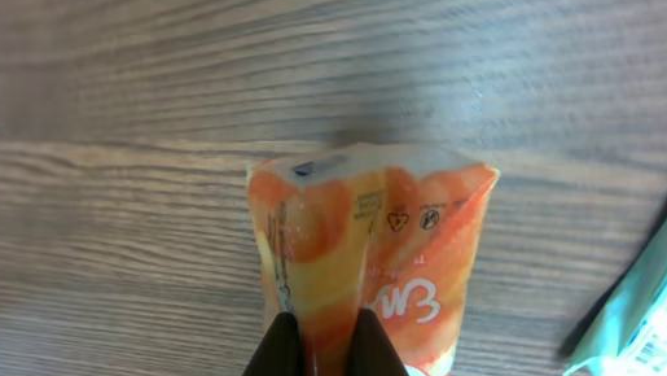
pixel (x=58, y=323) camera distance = 22cm
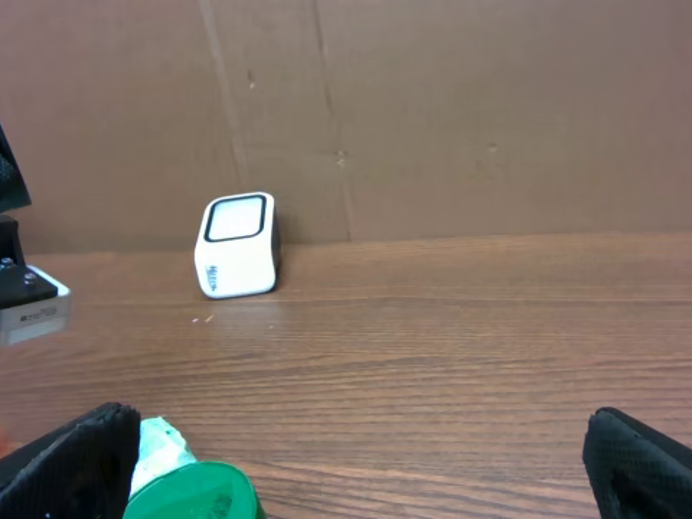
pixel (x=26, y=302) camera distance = 25cm
